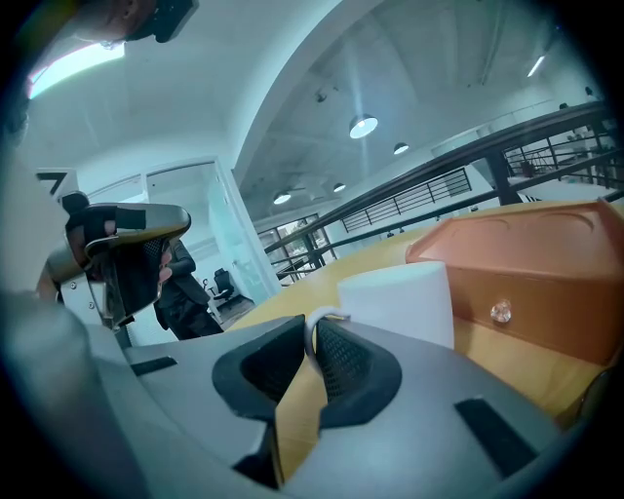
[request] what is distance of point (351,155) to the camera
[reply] around 4.84 m
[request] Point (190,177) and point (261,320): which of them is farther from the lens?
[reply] point (190,177)
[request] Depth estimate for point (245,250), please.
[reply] around 1.67 m
